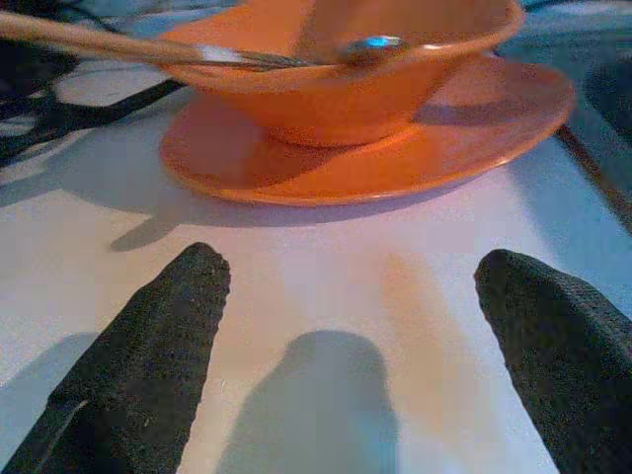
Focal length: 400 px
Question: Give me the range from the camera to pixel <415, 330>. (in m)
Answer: Approximately 0.135 m.

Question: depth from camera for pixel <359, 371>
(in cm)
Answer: Approximately 12.7 cm.

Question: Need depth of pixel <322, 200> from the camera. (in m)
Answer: Approximately 0.166 m.

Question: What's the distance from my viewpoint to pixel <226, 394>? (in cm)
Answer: Approximately 12.6 cm.

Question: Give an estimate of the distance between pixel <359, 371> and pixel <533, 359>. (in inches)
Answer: Approximately 2.3 in.

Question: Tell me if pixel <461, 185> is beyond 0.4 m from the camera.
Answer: Nope.

